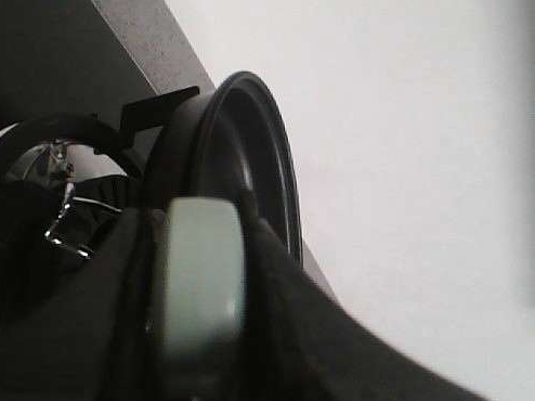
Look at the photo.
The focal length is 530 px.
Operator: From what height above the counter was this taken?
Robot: 18 cm
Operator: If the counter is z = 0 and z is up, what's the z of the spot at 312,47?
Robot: 9 cm
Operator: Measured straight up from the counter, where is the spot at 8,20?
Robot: 0 cm
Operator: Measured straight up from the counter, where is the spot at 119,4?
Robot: 0 cm
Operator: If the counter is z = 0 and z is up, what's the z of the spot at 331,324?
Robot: 15 cm
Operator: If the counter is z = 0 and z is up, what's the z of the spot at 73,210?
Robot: 6 cm
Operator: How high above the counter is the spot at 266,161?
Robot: 8 cm
